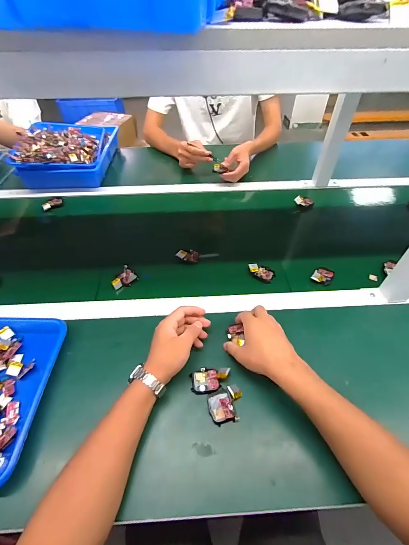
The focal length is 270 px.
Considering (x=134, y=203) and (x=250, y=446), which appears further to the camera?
(x=134, y=203)

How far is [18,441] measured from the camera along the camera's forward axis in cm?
36.7

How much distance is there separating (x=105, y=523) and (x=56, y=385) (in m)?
0.212

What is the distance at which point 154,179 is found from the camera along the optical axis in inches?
43.57

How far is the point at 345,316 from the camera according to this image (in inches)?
27.56

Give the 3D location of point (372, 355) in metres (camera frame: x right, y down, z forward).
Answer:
(0.407, 0.202, 0.659)

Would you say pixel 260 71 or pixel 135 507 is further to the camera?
pixel 135 507

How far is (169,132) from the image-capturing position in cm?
103.4

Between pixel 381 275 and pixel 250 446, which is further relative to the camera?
pixel 381 275

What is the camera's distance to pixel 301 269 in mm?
589

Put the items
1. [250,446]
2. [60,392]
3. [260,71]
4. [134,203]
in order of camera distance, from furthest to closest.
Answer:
[134,203]
[60,392]
[250,446]
[260,71]

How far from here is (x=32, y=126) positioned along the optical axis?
2.903 ft

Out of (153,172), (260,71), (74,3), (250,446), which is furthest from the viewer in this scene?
(153,172)

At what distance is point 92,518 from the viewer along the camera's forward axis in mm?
305

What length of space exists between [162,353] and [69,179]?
2.143 ft

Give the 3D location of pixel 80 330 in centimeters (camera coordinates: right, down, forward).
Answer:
(-22.7, 10.5, 49.7)

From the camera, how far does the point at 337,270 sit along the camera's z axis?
0.647m

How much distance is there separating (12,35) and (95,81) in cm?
7.2

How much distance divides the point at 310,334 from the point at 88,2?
0.766 metres

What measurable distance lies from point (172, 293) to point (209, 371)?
21.7cm

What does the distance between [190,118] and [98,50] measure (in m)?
0.846

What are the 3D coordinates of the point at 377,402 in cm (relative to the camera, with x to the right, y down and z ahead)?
(40.9, 30.9, 64.3)

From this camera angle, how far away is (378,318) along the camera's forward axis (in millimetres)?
650
